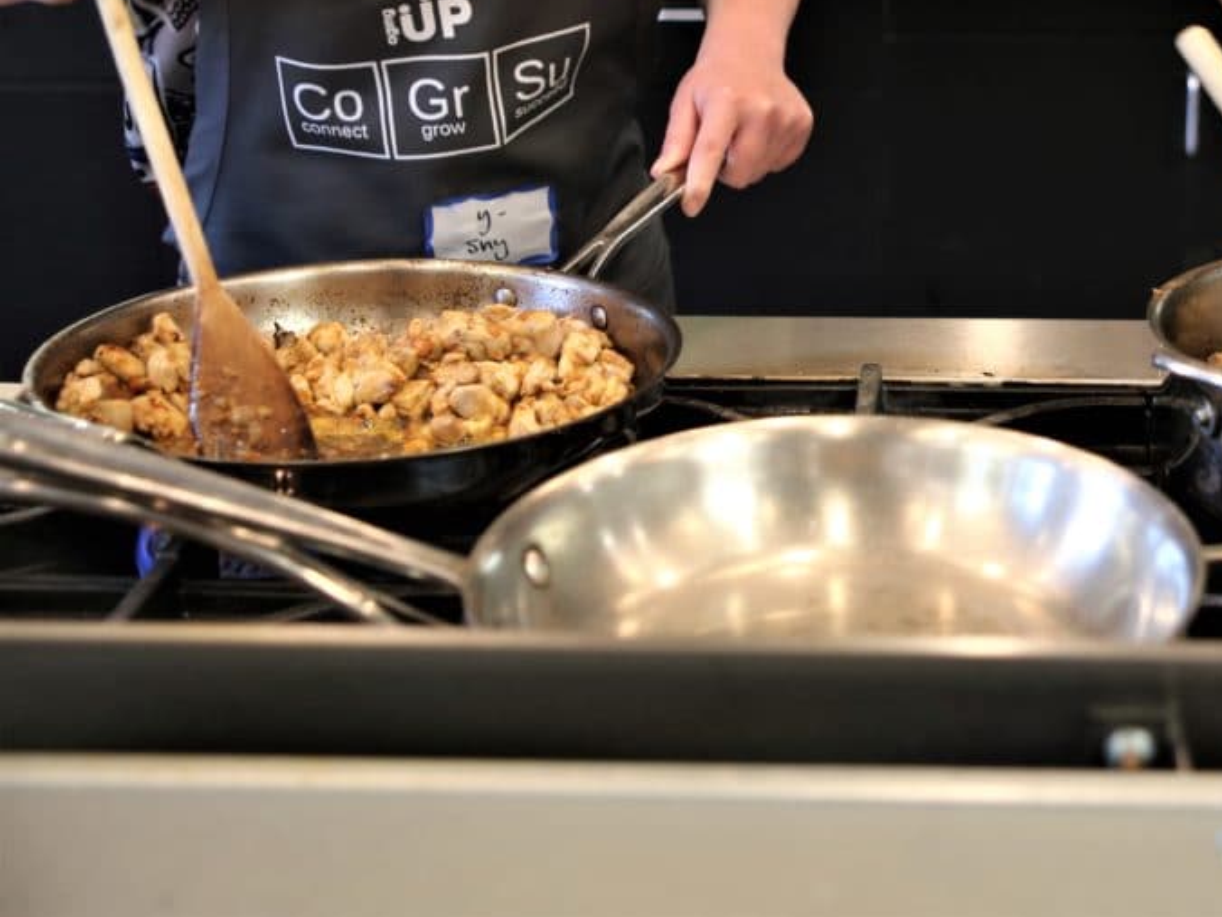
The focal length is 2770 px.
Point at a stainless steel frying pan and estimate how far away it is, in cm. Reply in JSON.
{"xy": [391, 311], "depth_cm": 141.0}
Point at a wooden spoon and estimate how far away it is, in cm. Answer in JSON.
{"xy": [223, 331], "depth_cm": 129.0}
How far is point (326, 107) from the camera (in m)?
1.523
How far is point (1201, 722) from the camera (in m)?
1.066
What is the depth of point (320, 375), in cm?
135.1
